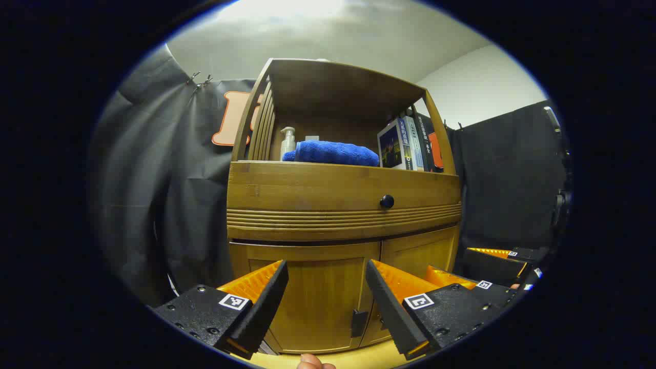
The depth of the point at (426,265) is 28.3 centimetres.
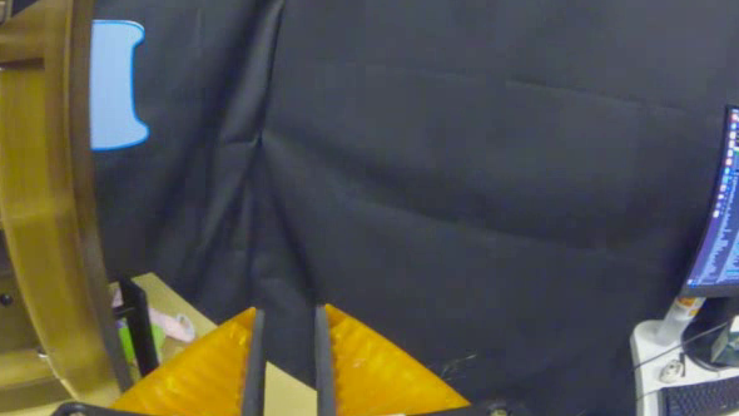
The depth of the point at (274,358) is 121.6 centimetres.
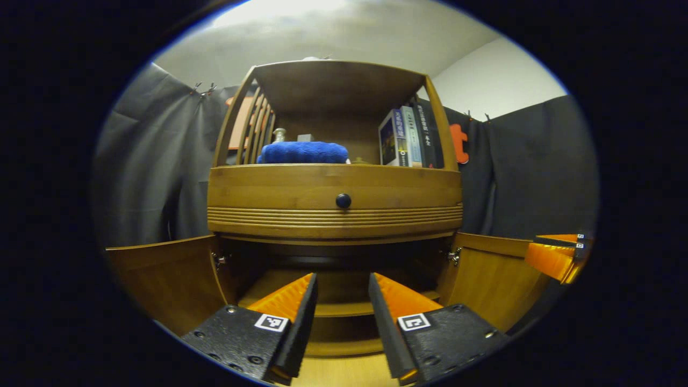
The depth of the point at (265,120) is 54.5 centimetres.
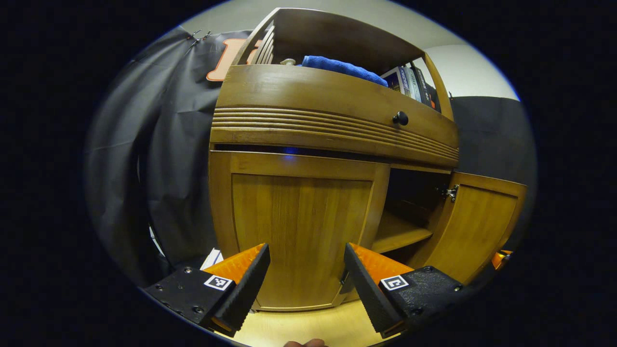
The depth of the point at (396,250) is 46.6 centimetres.
